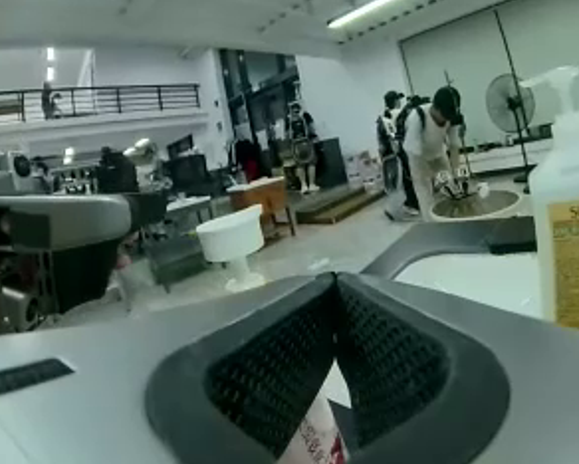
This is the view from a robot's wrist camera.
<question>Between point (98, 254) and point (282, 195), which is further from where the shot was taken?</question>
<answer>point (282, 195)</answer>
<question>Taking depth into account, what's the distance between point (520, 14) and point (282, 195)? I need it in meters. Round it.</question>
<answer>approx. 4.4 meters</answer>
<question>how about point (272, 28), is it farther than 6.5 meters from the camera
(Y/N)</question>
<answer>N</answer>
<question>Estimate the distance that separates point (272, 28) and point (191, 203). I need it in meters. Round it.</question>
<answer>approx. 2.8 meters</answer>
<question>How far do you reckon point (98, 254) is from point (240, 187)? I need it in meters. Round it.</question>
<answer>approx. 3.7 meters</answer>
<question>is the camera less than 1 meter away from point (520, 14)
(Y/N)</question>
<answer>N</answer>
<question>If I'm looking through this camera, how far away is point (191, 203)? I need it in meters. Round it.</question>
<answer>approx. 3.3 meters</answer>
